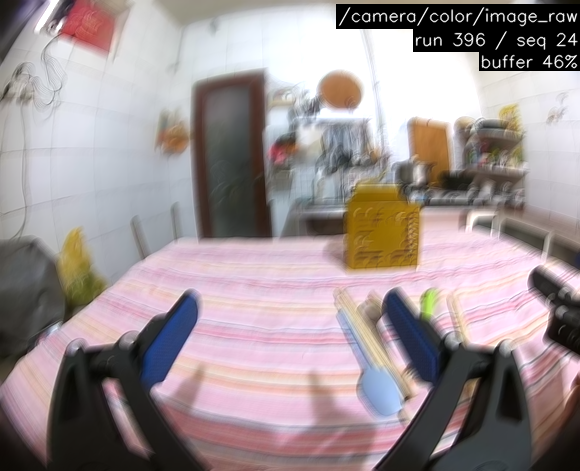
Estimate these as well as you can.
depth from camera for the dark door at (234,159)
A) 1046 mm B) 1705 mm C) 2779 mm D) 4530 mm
B
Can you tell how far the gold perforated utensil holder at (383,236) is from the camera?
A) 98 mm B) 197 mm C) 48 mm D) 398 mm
D
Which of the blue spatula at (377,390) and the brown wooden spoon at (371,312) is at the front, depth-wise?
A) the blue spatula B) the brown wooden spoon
A
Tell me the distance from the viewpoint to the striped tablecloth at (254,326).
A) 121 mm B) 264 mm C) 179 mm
B
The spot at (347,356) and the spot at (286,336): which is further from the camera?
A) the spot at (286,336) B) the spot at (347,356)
A
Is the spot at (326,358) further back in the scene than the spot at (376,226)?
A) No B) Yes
A
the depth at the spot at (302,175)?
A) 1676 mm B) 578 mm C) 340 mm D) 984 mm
A
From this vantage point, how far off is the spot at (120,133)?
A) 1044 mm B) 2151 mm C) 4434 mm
A
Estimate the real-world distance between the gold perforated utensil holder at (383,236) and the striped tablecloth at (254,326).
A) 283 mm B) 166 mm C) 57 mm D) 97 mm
A
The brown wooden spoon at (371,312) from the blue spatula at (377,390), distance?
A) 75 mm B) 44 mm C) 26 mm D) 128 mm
D
